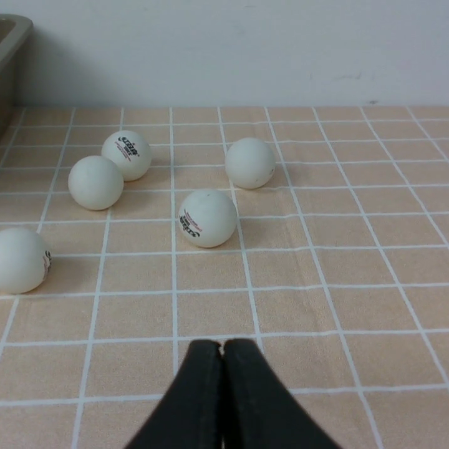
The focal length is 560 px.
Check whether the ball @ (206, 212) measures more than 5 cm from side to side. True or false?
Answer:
false
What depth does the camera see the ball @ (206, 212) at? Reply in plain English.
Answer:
Looking through the camera, the ball @ (206, 212) is about 0.364 m away.
